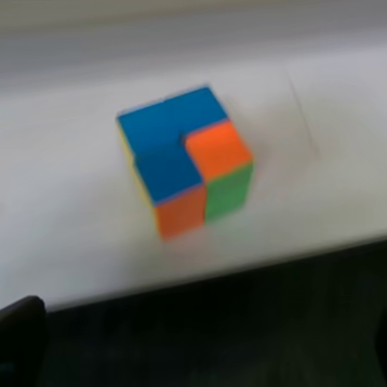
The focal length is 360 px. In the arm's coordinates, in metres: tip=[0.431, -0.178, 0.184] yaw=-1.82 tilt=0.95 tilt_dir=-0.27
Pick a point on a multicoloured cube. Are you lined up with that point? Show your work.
Multicoloured cube: at (186, 157)
Where the gripper would land if it went straight down: (208, 345)
Error right in the image ≈ -0.015 m
Error up in the image ≈ 0.075 m
Image right, in the arm's axes = (cos(yaw), sin(yaw)) = (cos(-1.82), sin(-1.82)) = (-0.247, -0.969)
Image up, in the arm's axes = (-sin(yaw), cos(yaw)) = (0.969, -0.247)
Move = error right · image right + error up · image up = -0.015 · (-0.247, -0.969) + 0.075 · (0.969, -0.247) = (0.076, -0.004) m
New position = tip + move = (0.431, -0.178) + (0.076, -0.004) = (0.507, -0.182) m
Length of the move = √(0.076² + (-0.004)²) = 0.076 m
Lined up (within 0.02 m)? 0.076 ≥ 0.02, so no
